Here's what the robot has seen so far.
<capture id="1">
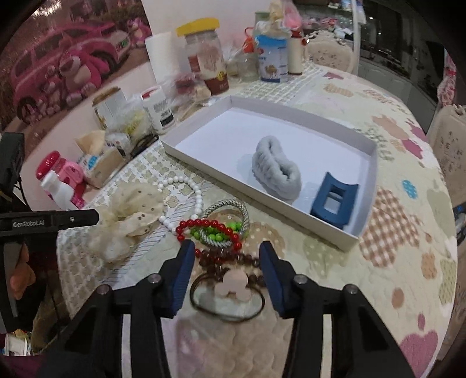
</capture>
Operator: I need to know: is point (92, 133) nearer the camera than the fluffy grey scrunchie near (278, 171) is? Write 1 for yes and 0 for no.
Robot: 0
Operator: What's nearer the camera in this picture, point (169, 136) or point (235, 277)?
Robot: point (235, 277)
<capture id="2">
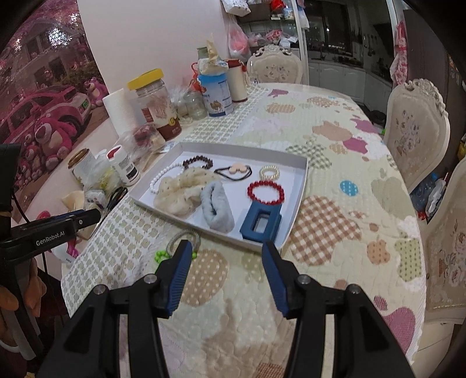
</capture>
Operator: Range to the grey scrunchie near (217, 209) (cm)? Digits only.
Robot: 26.8
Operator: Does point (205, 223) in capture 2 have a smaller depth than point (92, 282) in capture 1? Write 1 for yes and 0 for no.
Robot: 0
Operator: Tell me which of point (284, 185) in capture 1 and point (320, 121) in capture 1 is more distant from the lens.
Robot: point (320, 121) in capture 1
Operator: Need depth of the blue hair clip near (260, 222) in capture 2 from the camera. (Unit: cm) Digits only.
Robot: 27.5
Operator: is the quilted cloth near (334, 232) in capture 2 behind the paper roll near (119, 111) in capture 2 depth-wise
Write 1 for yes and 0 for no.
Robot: 0
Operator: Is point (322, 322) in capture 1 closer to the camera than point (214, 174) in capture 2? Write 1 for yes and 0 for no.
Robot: 1
